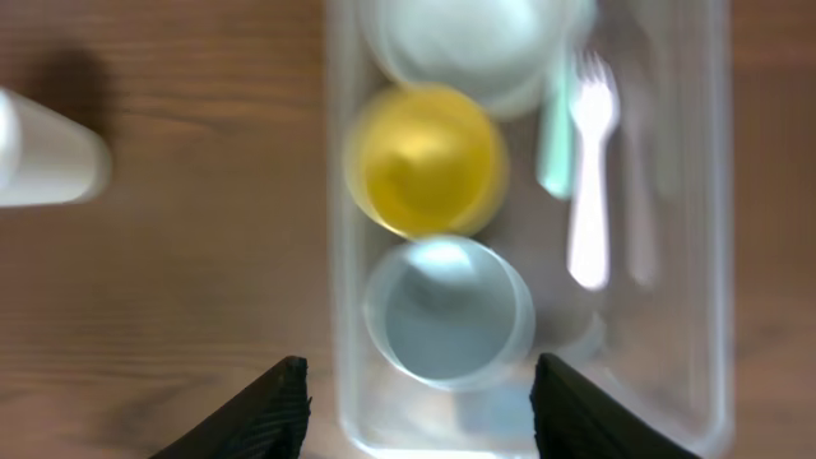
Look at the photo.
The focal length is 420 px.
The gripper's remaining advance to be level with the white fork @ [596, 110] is 222 millimetres.
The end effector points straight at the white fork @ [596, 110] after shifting 128 millimetres right and 22 millimetres up.
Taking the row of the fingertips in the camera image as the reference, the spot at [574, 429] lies below it.
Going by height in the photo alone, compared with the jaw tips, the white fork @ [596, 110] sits higher.
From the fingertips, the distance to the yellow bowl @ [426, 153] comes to 189 millimetres.
